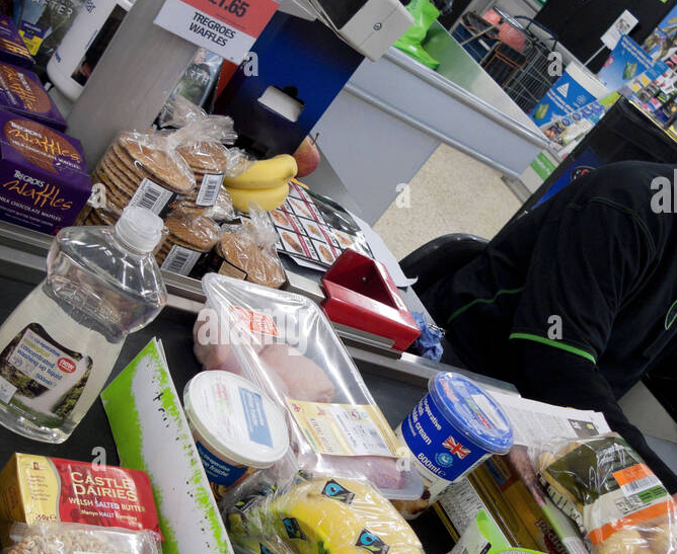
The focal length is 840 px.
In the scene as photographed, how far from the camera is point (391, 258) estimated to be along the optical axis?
8.33ft

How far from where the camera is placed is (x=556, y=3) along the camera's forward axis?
7997 mm

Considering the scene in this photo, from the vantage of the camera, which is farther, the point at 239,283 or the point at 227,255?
the point at 227,255

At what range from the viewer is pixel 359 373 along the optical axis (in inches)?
59.5

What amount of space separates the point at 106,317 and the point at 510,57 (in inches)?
277

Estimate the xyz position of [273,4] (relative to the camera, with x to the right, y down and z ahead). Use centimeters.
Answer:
(-11, -44, 144)

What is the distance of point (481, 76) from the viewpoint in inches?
182

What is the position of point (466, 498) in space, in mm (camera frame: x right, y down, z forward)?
(204, 355, 1336)

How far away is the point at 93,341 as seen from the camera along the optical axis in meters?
0.98

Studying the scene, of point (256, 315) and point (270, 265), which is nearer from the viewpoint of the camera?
point (256, 315)

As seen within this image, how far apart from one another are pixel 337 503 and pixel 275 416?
0.57ft

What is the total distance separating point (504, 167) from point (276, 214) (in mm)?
2453

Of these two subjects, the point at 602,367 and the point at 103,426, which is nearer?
the point at 103,426

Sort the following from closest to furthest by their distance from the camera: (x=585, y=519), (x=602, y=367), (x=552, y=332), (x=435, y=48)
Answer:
(x=585, y=519) → (x=552, y=332) → (x=602, y=367) → (x=435, y=48)

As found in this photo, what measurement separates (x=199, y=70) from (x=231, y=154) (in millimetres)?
253

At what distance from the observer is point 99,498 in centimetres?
88

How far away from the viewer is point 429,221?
5127 millimetres

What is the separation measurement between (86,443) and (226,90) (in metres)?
1.32

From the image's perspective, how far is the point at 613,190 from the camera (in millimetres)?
2416

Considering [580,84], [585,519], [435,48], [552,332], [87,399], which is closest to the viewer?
[87,399]

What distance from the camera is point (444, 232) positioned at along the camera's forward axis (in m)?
5.12

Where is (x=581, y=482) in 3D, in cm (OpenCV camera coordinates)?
(38, 33, 135)

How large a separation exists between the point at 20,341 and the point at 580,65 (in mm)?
7297
